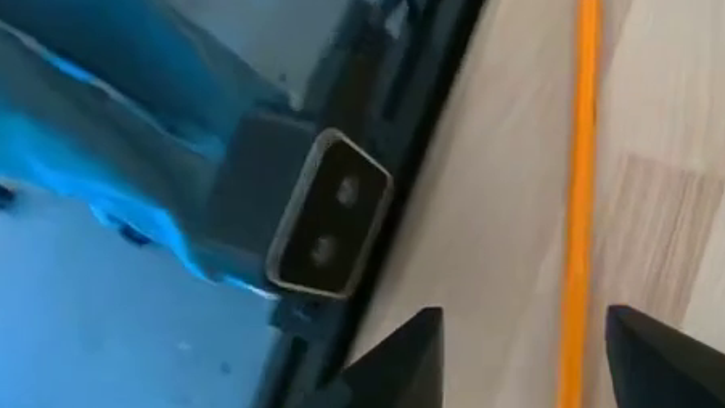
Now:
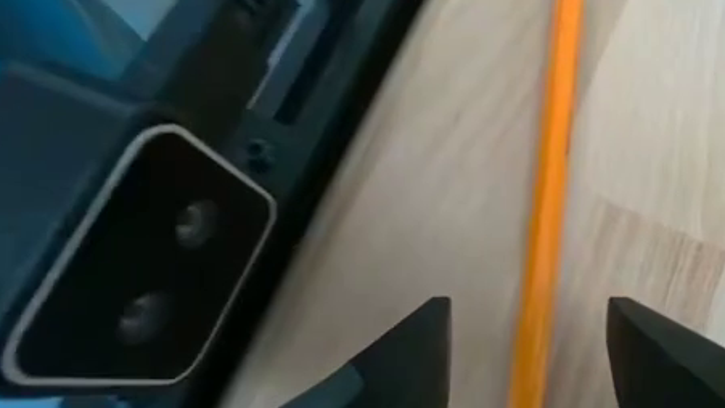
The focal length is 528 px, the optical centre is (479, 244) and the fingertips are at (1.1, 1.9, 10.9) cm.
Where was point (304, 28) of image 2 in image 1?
[396, 50]
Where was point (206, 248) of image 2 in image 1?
[354, 207]
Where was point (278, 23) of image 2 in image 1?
[381, 53]
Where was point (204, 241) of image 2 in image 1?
[354, 203]
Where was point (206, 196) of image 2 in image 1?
[353, 173]
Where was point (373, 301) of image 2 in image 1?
[461, 239]
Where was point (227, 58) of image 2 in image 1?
[355, 85]
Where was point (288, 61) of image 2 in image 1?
[388, 76]
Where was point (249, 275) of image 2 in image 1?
[378, 226]
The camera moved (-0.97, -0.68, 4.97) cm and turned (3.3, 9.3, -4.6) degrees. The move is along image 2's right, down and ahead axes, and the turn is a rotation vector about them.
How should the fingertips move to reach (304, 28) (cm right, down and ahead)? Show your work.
Same point in image 1: (396, 50)
Lens distortion: small
Without the rotation = (396, 50) rotated by (-3.3, -9.3, 4.6) degrees = (323, 68)
Shift in y = 68 − 28 = 40 px
Pixels from centre = 68 − 244 = -176 px
Depth = (focal length × move down − pixels from centre × move ahead) / shift = (528 × (-0.68) − (-176) × 4.97) / 40 = (-359.04 − (-874.72)) / 40 = 515.68 / 40 = 12.9 cm
Right of the camera = (x − centre x) × depth / focal length = (304 − 479) × 12.9 / 528 = -4.3 cm
Down from the camera = (y − centre y) × depth / focal length = (28 − 244) × 12.9 / 528 = -5.3 cm
Offset = (right, down, depth) − fingertips = (-4.3, -5.3, 12.9) − (1.1, 1.9, 10.9) = (-5.4, -7.2, 2.0) cm
Between the fingers? no
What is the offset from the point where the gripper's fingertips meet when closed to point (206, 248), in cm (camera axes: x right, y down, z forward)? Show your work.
Same point in image 1: (354, 207)
Lens distortion: small
Without the rotation = (354, 207) rotated by (-3.3, -9.3, 4.6) degrees = (262, 222)
Shift in x = 262 − 206 = 56 px
Pixels from centre = 262 − 479 = -217 px
Depth = (focal length × move right − pixels from centre × move ahead) / shift = (528 × (-0.97) − (-217) × 4.97) / 56 = (-512.16 − (-1078.49)) / 56 = 566.33 / 56 = 10.1 cm
Right of the camera = (x − centre x) × depth / focal length = (206 − 479) × 10.1 / 528 = -5.2 cm
Down from the camera = (y − centre y) × depth / focal length = (248 − 244) × 10.1 / 528 = 0.1 cm
Offset = (right, down, depth) − fingertips = (-5.2, 0.1, 10.1) − (1.1, 1.9, 10.9) = (-6.3, -1.8, -0.8) cm
Between the fingers? no
